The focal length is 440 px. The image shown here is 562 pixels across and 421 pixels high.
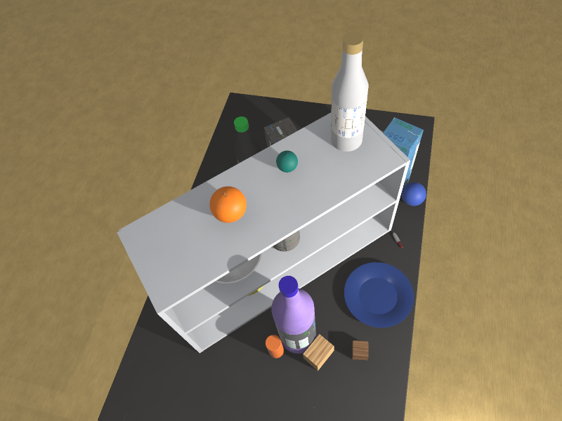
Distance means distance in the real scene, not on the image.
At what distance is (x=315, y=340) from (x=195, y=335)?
26.0 centimetres

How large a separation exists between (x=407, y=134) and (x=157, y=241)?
556 millimetres

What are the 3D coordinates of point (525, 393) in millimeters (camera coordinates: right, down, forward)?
(926, 694, 1688)

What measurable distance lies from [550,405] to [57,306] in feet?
6.820

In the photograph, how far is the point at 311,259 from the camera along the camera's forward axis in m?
1.022

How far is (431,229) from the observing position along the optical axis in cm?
206.3

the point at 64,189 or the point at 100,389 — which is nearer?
the point at 100,389

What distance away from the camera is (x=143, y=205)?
226.9cm

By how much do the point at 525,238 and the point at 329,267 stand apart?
4.600ft

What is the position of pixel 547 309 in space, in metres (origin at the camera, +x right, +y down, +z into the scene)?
(1.101, 0.410, 1.836)

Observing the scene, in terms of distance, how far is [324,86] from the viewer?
257.8 cm

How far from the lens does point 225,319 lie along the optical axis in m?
0.968

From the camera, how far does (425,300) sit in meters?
1.899

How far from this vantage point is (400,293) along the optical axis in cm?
96.7

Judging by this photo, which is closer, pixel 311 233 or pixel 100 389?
pixel 311 233

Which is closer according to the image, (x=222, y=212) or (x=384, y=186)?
(x=222, y=212)

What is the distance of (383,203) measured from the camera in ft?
3.039
